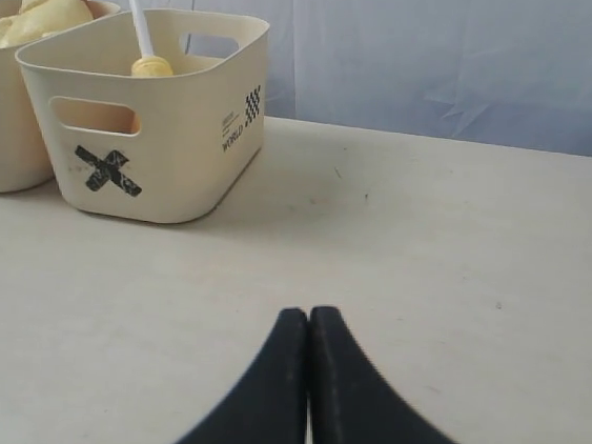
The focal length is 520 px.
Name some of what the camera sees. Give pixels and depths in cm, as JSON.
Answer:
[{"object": "stick", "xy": [140, 23], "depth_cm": 53.6}]

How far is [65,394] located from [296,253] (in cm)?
19.8

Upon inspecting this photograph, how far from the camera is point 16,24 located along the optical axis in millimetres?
551

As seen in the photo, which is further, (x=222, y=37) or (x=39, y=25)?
(x=222, y=37)

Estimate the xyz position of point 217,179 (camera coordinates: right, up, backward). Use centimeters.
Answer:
(-7.3, 4.0, -48.3)

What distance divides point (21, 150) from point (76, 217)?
86mm

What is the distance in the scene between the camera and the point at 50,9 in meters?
0.561

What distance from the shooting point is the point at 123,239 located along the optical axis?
457mm

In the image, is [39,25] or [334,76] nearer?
[39,25]

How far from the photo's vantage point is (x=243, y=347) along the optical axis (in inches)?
13.85

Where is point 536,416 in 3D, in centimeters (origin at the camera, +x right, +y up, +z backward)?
(14.2, -11.4, -30.8)

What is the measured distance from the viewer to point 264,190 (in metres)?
0.529

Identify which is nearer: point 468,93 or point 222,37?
point 222,37

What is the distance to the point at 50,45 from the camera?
0.483m

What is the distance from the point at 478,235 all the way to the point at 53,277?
0.359 meters

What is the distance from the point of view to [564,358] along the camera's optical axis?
1.132ft

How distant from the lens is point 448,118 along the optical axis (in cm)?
76.0

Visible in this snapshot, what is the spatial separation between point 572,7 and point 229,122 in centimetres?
46.9
